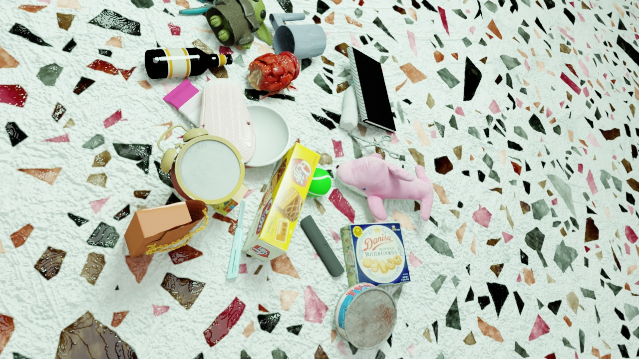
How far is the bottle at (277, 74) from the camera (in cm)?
105.1
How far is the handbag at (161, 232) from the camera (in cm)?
78.4
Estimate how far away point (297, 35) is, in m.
1.07
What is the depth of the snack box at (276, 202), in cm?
93.9
